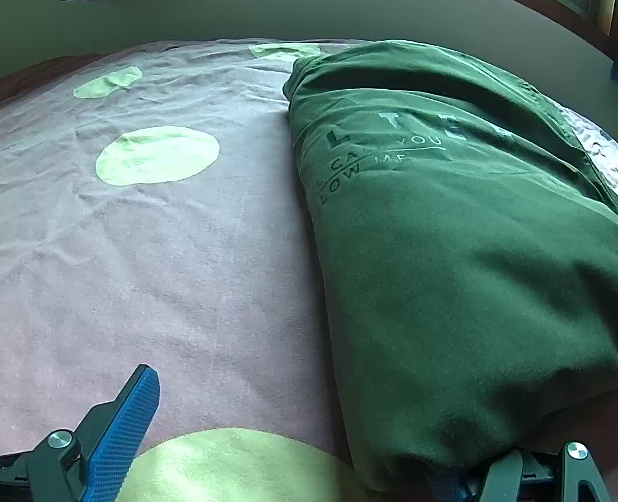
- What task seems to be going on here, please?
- The gripper seems to be handling the green fabric item on the bed.
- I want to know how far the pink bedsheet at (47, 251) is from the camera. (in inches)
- 6.6 inches
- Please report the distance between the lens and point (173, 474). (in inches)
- 3.9 inches
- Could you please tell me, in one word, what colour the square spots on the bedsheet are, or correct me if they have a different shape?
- Round
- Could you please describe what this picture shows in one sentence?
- A green fabric item with printed lettering, possibly a pillow or folded garment, lies on a pinkish-grey sheet with pale green spots, with blue and black gripper fingers at the bottom edge.
